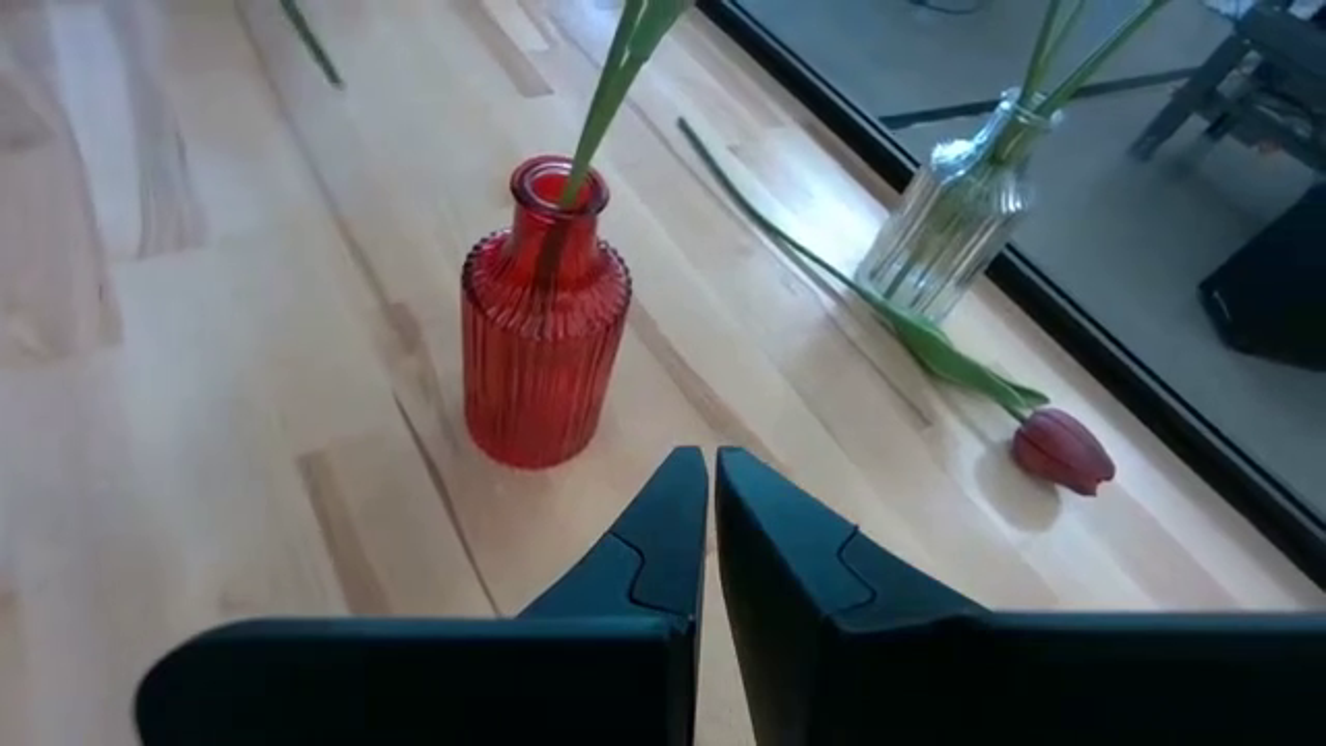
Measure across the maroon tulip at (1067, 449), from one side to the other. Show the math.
Actual size ≈ 3.1 cm
Edges: (1044, 479), (1085, 427)
Apparent size = √((1085 - 1044)² + (479 - 427)²) = 66 px
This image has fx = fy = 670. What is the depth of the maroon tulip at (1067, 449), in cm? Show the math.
Distance from the camera = focal length · actual size / apparent size = 670 · 3.1 / 66 = 31.5 cm
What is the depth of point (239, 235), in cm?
32.6
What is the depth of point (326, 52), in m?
0.430
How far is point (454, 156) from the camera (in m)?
0.394
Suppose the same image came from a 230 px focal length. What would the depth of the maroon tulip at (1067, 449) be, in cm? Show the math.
Distance from the camera = focal length · actual size / apparent size = 230 · 3.1 / 66 = 10.8 cm
